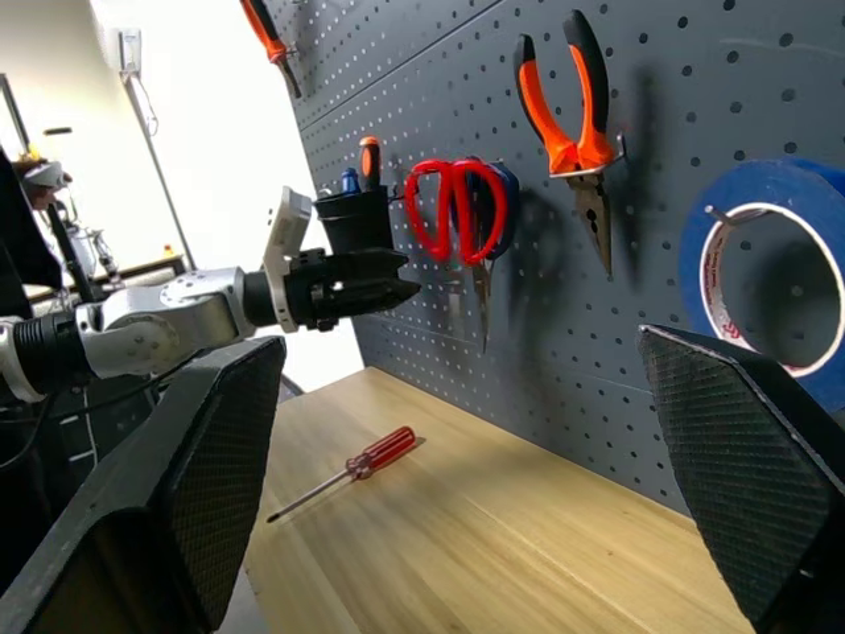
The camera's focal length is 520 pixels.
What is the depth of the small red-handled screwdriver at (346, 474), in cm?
54.4
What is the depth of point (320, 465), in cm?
60.9
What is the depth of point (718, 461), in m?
0.078
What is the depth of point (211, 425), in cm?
6.8
